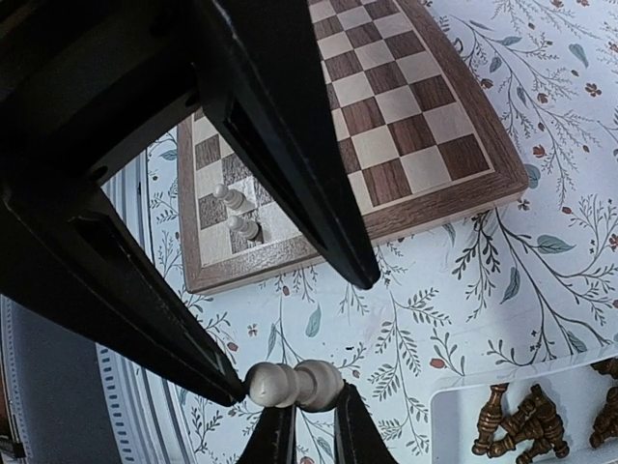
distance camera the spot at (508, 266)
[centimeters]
20.8
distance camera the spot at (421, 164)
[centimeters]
22.3
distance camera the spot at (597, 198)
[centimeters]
19.0
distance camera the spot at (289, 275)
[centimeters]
26.6
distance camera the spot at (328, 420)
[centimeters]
22.6
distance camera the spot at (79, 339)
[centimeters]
34.4
